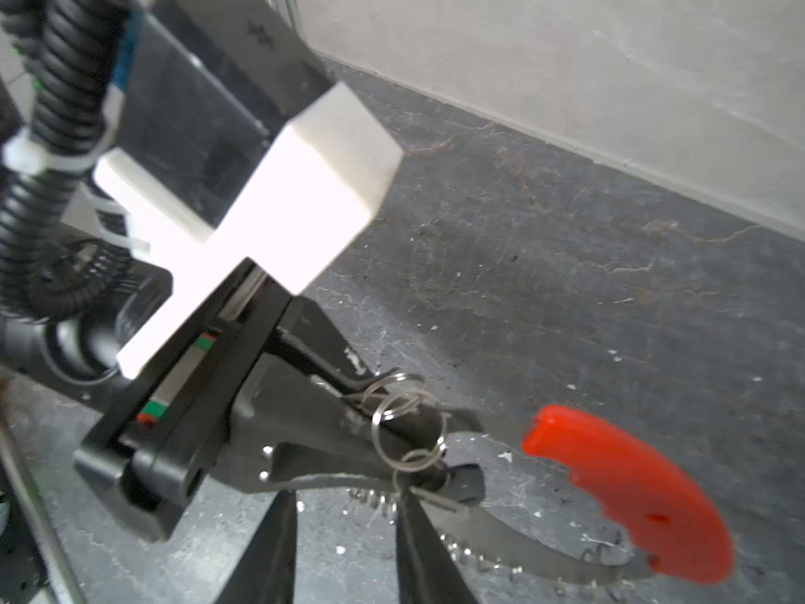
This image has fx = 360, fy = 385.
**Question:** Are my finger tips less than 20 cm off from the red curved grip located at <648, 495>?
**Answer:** yes

